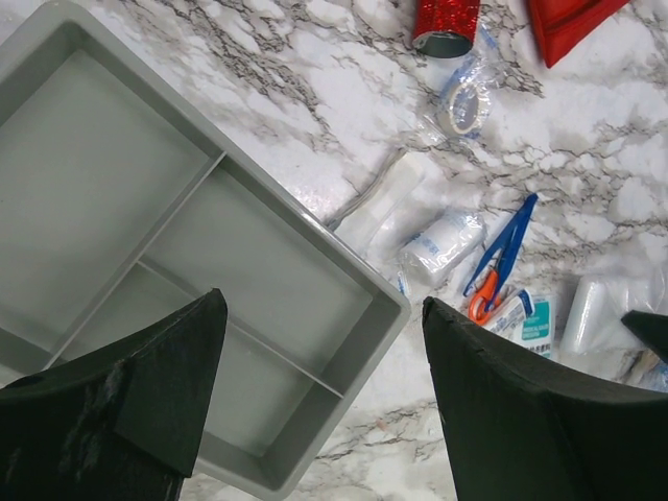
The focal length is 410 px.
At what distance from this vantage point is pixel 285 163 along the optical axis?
0.247 metres

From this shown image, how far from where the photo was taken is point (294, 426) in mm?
260

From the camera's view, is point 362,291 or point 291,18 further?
point 362,291

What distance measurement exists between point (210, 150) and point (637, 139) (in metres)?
0.417

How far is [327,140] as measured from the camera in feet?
0.844

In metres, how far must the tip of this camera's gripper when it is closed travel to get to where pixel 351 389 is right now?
0.116

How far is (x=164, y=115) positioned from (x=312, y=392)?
18.6 centimetres

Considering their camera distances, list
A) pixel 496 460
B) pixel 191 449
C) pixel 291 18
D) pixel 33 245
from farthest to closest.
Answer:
pixel 291 18 > pixel 33 245 > pixel 191 449 > pixel 496 460

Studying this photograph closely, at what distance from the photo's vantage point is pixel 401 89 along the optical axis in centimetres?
27.6

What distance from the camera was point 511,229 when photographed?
13.09 inches

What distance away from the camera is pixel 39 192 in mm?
194

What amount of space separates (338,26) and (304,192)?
105mm

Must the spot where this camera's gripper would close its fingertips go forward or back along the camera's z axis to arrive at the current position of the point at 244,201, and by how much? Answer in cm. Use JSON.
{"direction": "forward", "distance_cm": 8.9}

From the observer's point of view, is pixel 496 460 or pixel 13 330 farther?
pixel 13 330

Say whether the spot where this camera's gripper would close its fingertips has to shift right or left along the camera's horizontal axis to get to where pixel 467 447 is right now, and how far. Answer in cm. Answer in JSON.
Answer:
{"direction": "right", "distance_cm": 3.7}

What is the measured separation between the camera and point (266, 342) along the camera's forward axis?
255mm

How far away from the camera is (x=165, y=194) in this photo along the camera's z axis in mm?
219

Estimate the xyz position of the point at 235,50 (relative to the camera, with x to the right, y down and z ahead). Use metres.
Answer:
(-0.057, -0.114, 0.226)

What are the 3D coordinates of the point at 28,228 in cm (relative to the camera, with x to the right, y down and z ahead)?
(-14.8, -1.3, 19.4)

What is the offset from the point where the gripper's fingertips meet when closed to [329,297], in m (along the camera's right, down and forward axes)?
(0.001, 0.009, 0.121)

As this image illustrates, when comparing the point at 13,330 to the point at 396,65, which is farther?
the point at 396,65

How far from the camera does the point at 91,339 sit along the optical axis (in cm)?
21.1

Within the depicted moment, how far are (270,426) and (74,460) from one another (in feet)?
0.691

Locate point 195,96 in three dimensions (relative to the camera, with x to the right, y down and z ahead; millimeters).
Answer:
(-77, -86, 220)

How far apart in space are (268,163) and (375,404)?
7.35 inches

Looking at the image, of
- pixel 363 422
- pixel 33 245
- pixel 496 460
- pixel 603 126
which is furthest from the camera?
pixel 603 126

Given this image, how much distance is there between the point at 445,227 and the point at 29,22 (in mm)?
237
